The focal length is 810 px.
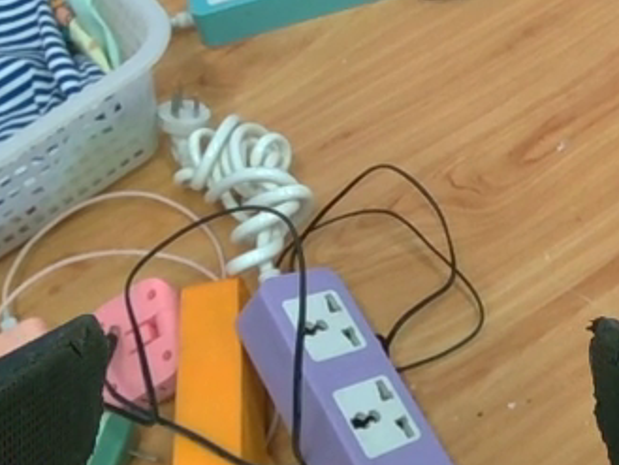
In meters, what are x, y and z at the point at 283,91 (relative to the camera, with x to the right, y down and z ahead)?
(-0.017, -0.096, 0.556)

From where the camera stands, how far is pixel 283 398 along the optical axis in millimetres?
376

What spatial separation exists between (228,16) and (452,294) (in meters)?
0.27

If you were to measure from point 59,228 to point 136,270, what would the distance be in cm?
6.7

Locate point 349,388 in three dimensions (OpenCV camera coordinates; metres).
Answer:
(0.018, 0.070, 0.367)

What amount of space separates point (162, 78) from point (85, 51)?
0.243 ft

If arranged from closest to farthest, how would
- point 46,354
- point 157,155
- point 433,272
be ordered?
point 46,354
point 433,272
point 157,155

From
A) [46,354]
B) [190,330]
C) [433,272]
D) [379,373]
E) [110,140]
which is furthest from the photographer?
[110,140]

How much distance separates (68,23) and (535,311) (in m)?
0.34

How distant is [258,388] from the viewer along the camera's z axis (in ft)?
1.34

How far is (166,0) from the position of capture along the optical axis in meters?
0.63

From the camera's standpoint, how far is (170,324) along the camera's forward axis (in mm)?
437

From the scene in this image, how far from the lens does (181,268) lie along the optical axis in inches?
19.44

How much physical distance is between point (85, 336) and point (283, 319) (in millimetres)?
243

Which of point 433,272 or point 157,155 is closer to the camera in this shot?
point 433,272

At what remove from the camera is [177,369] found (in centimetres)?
39.4

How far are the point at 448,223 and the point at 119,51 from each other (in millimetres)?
230

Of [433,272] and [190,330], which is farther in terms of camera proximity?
[433,272]

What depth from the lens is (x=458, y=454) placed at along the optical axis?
39.8 cm

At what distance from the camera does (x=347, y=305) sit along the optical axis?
1.305 ft

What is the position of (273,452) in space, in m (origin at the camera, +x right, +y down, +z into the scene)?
(-0.018, 0.112, 0.415)

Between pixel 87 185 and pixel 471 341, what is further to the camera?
pixel 87 185

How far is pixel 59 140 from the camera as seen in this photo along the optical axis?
452mm
